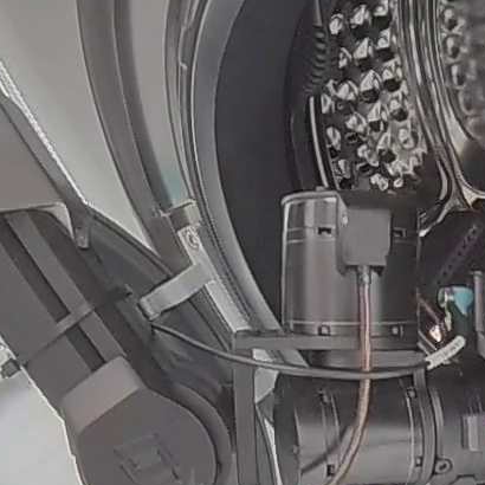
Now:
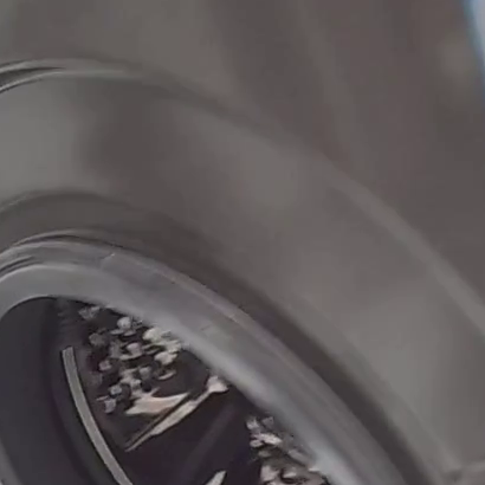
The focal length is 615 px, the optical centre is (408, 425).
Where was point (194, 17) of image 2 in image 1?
out of view
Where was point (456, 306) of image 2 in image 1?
out of view
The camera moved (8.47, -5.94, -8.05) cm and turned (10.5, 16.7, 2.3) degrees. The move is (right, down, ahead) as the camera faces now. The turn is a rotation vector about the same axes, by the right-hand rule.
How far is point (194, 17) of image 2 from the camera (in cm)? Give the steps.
Match in image 1: out of view, so can't triangulate
Estimated depth ≈ 13.4 cm
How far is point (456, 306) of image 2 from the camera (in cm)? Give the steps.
Match in image 1: out of view, so can't triangulate
Estimated depth ≈ 15.7 cm
